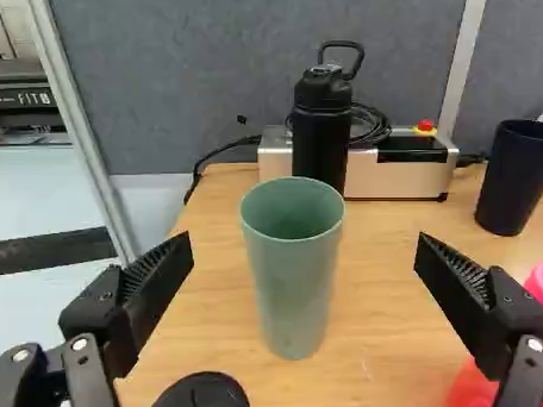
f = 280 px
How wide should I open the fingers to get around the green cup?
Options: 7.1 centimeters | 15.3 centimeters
7.1 centimeters

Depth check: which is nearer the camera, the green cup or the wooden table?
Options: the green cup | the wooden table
the green cup

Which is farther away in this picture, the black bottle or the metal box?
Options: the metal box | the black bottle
the metal box

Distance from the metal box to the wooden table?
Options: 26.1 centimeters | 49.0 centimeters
26.1 centimeters

